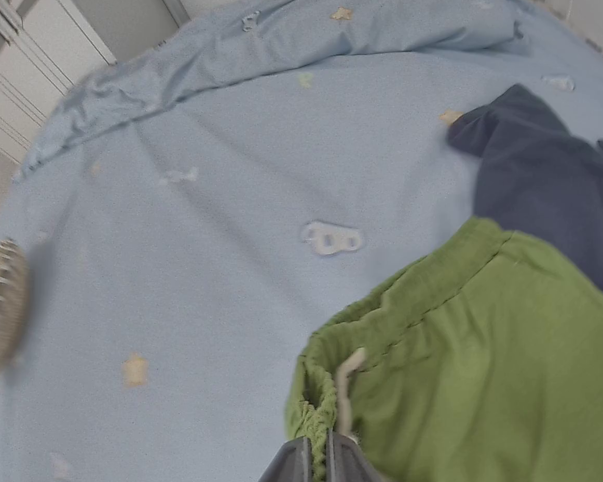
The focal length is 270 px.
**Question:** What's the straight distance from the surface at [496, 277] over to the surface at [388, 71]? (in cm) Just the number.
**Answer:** 31.9

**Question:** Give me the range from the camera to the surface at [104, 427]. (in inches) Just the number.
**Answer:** 7.7

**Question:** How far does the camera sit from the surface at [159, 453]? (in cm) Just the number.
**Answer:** 17.1

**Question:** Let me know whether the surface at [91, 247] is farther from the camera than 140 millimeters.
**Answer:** yes

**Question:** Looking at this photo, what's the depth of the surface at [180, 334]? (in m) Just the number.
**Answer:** 0.224

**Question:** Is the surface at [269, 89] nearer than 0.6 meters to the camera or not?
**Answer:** yes

